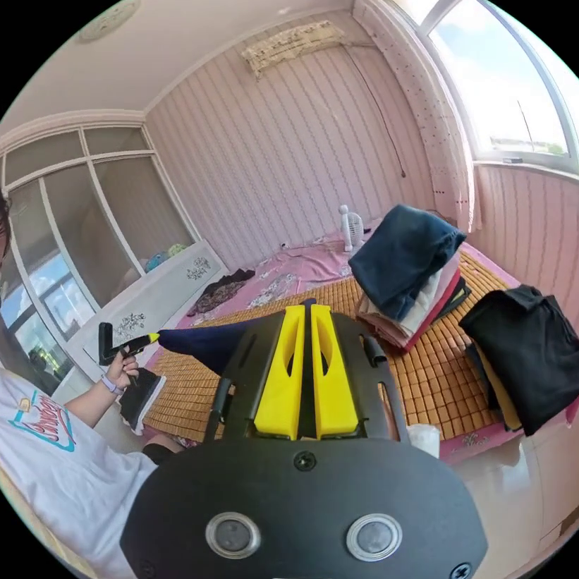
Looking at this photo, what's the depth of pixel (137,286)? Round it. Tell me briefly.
Maybe 1.3 meters.

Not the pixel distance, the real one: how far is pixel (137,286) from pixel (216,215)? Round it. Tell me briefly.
1.1 meters

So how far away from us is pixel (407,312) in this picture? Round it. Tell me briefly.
Looks like 0.4 meters.

